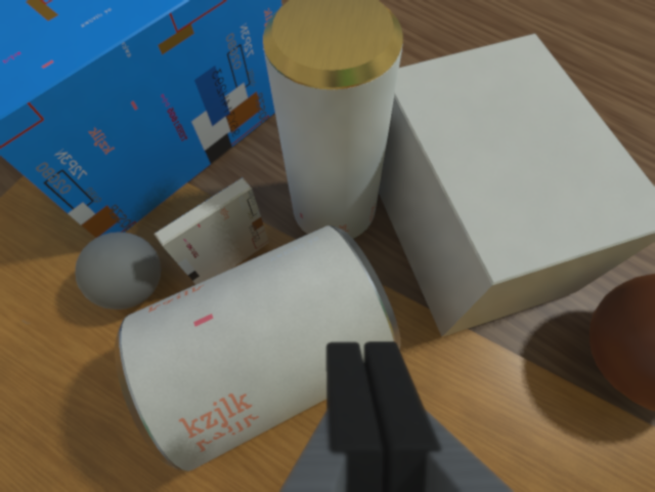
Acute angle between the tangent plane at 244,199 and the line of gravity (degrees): 1
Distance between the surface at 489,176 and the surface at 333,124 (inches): 3
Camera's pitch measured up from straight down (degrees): 25
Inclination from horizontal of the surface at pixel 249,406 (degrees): 51
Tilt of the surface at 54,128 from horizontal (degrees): 90
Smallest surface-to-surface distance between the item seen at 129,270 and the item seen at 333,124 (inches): 3
